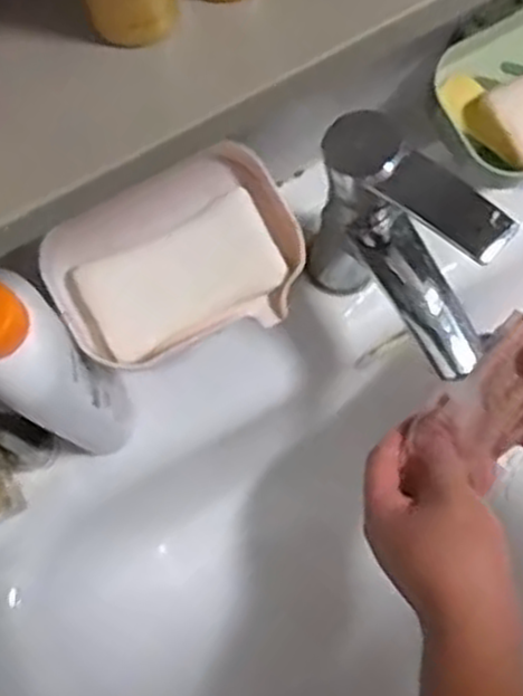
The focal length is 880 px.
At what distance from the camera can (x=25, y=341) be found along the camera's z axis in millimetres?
370

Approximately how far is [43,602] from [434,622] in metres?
0.283

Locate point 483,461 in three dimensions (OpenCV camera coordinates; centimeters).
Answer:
(14.2, 7.3, 56.0)

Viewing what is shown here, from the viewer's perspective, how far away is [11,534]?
605mm

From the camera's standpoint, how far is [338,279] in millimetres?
614

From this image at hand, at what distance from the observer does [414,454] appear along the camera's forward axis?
559mm

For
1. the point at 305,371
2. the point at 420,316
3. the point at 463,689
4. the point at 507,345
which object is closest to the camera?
the point at 463,689

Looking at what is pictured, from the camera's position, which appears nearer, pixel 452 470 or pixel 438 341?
pixel 438 341

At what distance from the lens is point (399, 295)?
1.623 feet

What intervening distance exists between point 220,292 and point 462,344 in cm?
14.0

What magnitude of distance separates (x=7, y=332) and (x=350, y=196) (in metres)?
0.197

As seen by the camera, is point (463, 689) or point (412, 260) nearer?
point (463, 689)

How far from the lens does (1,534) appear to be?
601 mm

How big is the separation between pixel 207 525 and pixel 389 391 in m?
0.180

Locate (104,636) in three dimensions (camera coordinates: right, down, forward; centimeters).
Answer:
(-11.1, 20.3, 62.7)

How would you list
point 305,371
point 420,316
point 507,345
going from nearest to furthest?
1. point 420,316
2. point 507,345
3. point 305,371

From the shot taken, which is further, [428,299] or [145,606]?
[145,606]

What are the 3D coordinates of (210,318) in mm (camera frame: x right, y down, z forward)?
(-27, -16, 472)

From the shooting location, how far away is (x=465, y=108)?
54.3cm

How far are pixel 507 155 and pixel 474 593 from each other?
263 mm

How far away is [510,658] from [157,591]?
0.293m

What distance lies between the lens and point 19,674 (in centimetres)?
58.3

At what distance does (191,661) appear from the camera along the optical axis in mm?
651
